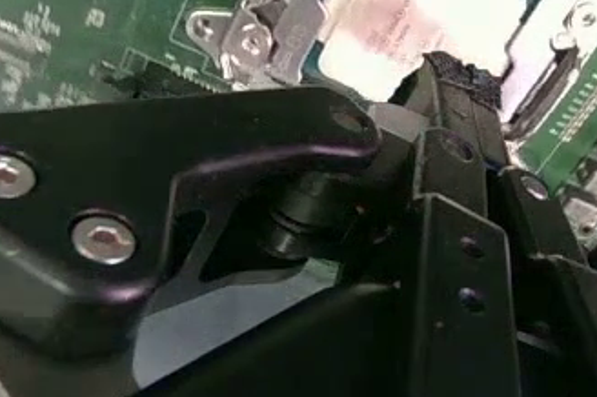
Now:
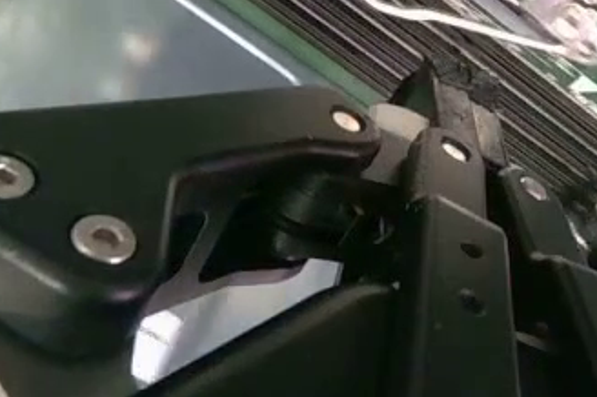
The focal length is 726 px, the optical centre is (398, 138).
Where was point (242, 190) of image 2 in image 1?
on the gripper
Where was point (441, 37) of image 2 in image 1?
hidden
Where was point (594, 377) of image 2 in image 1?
on the gripper
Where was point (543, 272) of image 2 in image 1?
on the gripper
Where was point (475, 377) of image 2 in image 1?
on the gripper
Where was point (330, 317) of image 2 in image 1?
on the gripper
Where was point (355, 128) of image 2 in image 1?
on the gripper
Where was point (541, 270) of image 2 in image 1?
on the gripper
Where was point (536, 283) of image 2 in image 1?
on the gripper
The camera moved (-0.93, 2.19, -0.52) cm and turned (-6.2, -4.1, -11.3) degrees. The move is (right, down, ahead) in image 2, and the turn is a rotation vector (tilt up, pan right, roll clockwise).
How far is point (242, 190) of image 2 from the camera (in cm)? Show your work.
Same point in image 1: it moves with the camera, so can't triangulate
Depth by eye: about 9.7 cm
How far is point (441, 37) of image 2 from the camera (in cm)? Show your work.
Same point in image 1: hidden, so can't triangulate
Depth by eye: about 21.6 cm
